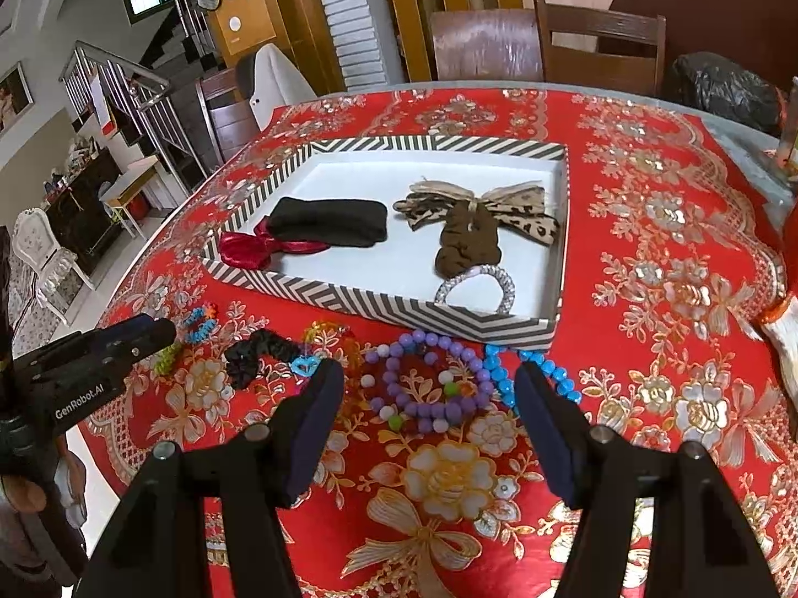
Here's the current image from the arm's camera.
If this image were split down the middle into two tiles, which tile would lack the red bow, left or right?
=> Right
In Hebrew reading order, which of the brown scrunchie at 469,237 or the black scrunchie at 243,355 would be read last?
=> The black scrunchie
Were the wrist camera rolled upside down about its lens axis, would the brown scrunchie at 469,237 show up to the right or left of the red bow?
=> Left
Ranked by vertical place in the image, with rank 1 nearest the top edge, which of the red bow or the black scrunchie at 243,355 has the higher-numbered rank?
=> The black scrunchie
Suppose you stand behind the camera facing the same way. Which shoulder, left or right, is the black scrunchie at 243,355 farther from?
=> Right
